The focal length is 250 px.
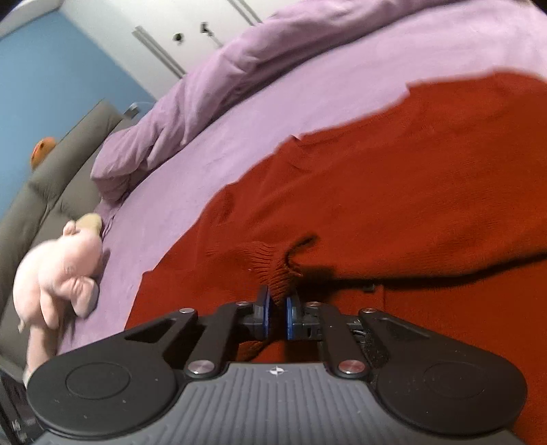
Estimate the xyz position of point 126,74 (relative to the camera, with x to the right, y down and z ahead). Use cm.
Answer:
(-141.1, -149.6, 170.4)

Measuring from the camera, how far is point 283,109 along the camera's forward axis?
1.332 feet

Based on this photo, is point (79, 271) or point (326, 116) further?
point (79, 271)

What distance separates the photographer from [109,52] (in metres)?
1.520

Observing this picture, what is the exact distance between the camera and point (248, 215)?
0.880 ft

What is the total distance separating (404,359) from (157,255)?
0.403 metres

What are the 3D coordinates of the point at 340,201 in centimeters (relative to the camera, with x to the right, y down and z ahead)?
(4.9, -2.7, 19.7)

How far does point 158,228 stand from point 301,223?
339mm

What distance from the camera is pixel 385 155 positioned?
191mm

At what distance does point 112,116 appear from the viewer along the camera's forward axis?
1.360m

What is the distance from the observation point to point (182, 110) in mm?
720

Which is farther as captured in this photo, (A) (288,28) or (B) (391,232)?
(A) (288,28)

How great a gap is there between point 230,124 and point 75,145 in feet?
4.264

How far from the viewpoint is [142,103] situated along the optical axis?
6.022ft

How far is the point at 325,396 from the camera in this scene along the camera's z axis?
0.155ft

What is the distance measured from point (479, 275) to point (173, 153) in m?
0.904

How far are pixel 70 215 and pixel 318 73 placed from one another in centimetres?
139.2

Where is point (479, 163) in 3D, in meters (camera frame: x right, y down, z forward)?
(0.140, -0.050, 0.132)

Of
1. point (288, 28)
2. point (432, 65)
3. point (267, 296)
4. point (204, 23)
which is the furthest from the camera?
point (204, 23)

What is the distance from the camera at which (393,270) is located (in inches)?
5.48

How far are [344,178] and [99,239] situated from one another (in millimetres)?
695

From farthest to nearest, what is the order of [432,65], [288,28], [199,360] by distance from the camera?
[288,28] > [432,65] > [199,360]
